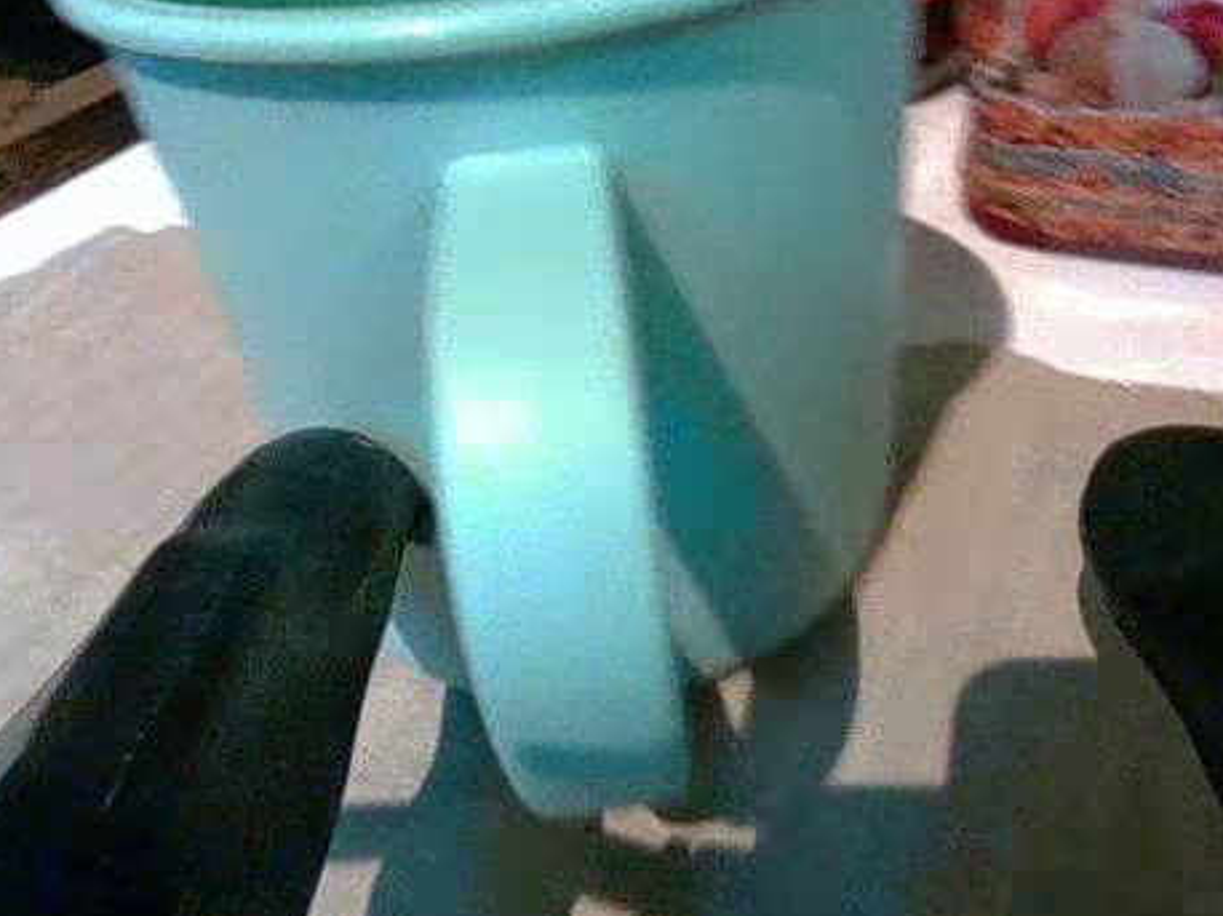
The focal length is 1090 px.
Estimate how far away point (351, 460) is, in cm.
9.1
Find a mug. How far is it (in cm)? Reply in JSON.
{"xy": [538, 214], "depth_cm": 7.4}
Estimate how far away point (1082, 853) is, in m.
0.099
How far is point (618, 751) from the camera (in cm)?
6.9
